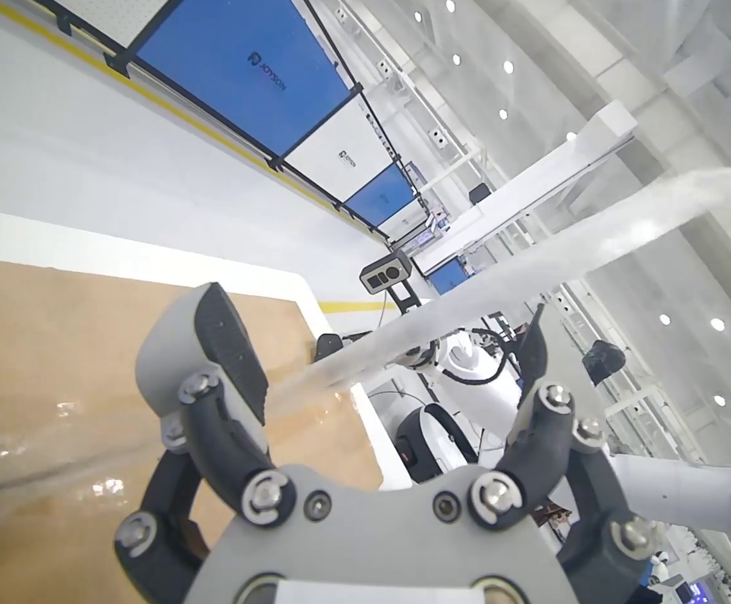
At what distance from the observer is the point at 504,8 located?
6475mm

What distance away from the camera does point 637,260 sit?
696.0 centimetres

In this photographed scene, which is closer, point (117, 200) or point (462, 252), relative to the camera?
point (117, 200)

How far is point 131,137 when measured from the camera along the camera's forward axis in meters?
1.526

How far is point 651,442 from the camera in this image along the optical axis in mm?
6707

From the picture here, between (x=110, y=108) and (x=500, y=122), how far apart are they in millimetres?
8456

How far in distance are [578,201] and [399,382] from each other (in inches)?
305.92

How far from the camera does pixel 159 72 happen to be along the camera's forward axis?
1.880m

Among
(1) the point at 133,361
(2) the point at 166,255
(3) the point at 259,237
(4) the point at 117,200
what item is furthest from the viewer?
(3) the point at 259,237

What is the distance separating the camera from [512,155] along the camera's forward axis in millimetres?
7499

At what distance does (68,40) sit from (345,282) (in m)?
2.449

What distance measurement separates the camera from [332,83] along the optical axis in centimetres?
253.2

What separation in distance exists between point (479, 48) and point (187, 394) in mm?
10023

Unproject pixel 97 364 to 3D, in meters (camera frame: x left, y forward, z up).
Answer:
(0.153, 0.178, -0.036)

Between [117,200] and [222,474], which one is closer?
[222,474]

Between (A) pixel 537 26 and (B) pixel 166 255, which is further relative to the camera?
(A) pixel 537 26

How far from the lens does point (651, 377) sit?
6859 millimetres

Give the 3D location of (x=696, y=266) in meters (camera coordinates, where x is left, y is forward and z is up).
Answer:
(-7.678, 6.212, 0.796)

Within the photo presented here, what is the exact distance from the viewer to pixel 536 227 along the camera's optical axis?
7793 millimetres

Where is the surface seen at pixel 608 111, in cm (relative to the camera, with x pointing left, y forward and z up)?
(-479.5, 537.3, 377.0)

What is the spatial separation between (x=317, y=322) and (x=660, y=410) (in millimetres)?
9477

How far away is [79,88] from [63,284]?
1934 mm

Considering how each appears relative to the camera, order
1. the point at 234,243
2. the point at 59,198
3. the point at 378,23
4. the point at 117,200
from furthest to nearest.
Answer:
1. the point at 378,23
2. the point at 234,243
3. the point at 117,200
4. the point at 59,198
